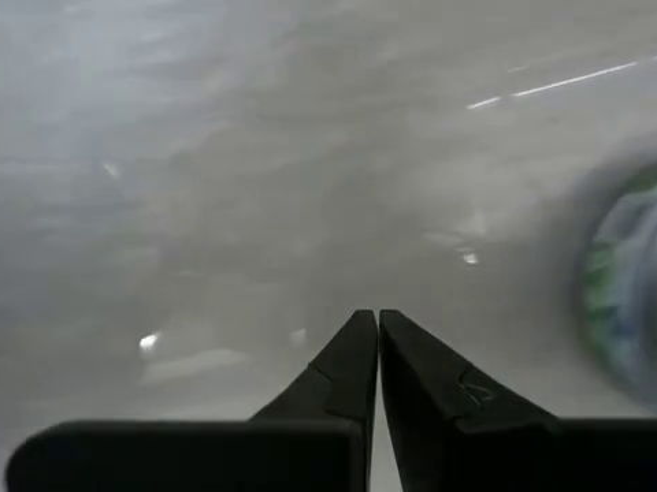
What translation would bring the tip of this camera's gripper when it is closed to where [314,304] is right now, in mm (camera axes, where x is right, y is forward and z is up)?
(-17, 32, 2)

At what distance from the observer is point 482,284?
0.14 meters

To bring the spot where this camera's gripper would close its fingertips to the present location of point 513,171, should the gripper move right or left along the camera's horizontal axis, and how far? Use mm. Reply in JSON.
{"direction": "right", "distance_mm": 43}

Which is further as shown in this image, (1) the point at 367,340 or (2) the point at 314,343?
(2) the point at 314,343

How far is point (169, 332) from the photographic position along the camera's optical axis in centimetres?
14.7

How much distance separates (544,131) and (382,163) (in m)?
0.05

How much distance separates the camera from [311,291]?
0.463 feet

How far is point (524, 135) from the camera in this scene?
5.13 inches

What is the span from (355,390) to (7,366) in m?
0.15

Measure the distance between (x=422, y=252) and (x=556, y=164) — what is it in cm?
4.7

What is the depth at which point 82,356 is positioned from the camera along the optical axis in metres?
0.15

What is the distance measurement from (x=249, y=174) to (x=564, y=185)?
96mm

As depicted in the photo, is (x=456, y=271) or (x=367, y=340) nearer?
(x=367, y=340)

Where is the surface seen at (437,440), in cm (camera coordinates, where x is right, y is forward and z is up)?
(1.6, 6.2, -2.8)

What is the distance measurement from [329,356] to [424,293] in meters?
0.07

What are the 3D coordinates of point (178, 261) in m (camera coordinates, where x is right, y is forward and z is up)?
(-0.049, 0.145, -0.005)

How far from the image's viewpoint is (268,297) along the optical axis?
0.14 m

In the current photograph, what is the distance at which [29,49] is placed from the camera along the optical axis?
0.14m

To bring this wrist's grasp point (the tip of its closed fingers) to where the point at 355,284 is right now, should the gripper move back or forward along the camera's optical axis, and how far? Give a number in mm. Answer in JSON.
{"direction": "forward", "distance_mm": 31}

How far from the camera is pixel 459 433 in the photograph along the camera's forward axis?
5.5 cm

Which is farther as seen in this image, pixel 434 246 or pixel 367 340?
pixel 434 246

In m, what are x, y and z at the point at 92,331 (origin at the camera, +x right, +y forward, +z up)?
(-0.080, 0.150, -0.029)

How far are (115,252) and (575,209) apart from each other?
0.477 ft

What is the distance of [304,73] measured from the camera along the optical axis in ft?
0.44

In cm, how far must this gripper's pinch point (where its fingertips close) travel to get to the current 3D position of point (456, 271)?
4.0
